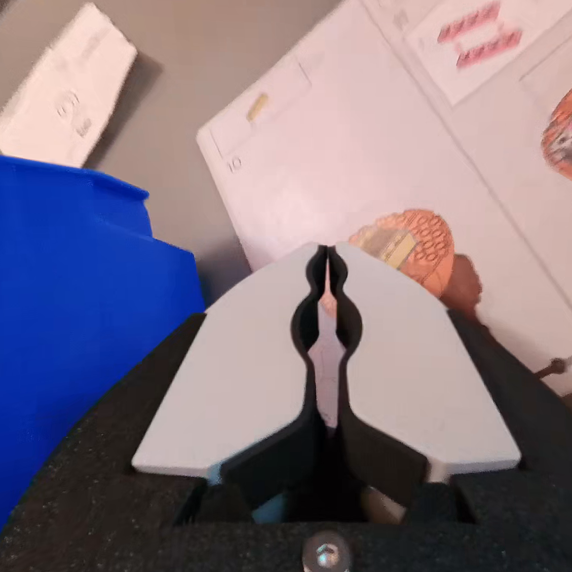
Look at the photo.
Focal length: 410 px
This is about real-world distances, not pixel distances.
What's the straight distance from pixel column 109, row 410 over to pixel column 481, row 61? 0.160 metres
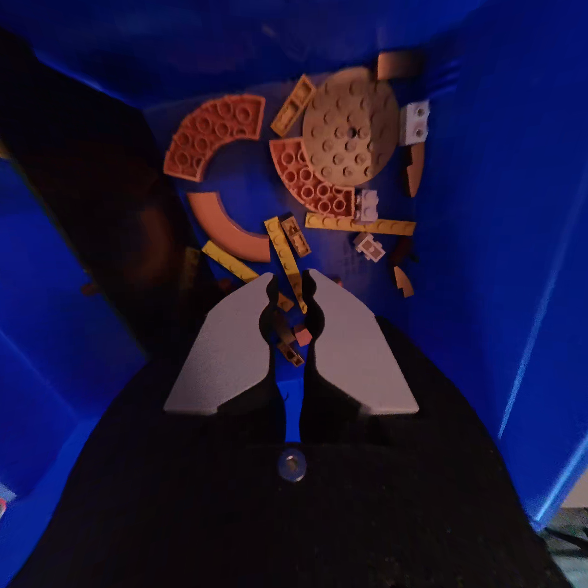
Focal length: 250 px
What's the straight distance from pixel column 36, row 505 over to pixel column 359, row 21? 0.286 metres
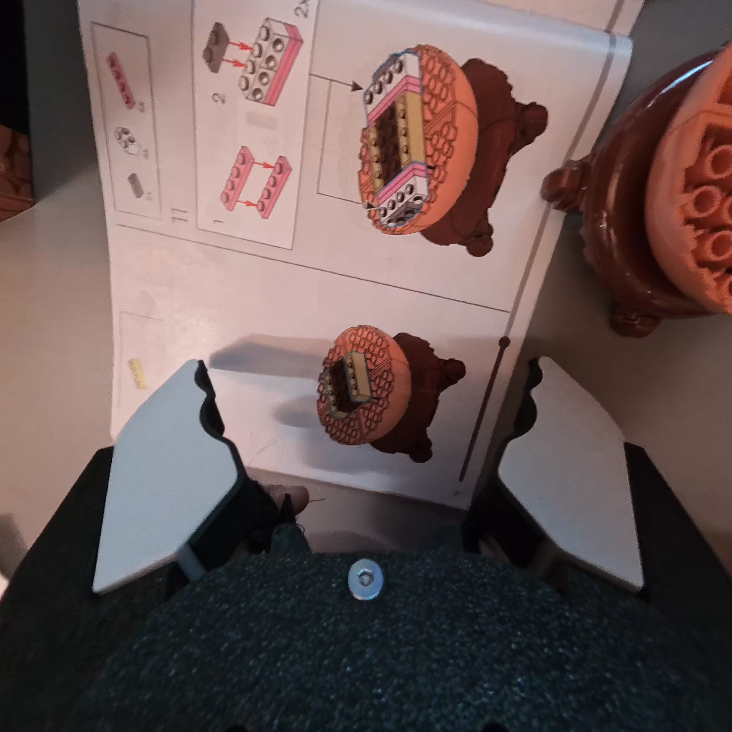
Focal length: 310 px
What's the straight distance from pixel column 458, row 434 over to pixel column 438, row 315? 0.057 metres
